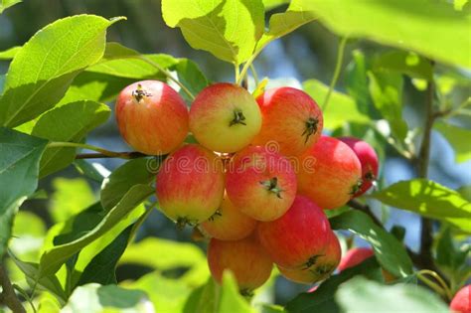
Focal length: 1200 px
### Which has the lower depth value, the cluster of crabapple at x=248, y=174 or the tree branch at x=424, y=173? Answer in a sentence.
Of the tree branch at x=424, y=173 and the cluster of crabapple at x=248, y=174, the one nearer the lens is the cluster of crabapple.

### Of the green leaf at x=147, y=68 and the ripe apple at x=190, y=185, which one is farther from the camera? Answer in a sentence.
Between the ripe apple at x=190, y=185 and the green leaf at x=147, y=68, the more distant from the lens is the green leaf.

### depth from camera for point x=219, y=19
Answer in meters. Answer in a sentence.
Looking through the camera, point x=219, y=19 is about 0.453m away.

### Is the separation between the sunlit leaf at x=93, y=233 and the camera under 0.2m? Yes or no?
No

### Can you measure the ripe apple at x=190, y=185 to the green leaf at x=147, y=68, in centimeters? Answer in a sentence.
The distance separating the ripe apple at x=190, y=185 and the green leaf at x=147, y=68 is roughly 8.9cm.

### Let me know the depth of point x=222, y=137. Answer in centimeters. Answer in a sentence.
The depth of point x=222, y=137 is 44.8cm.

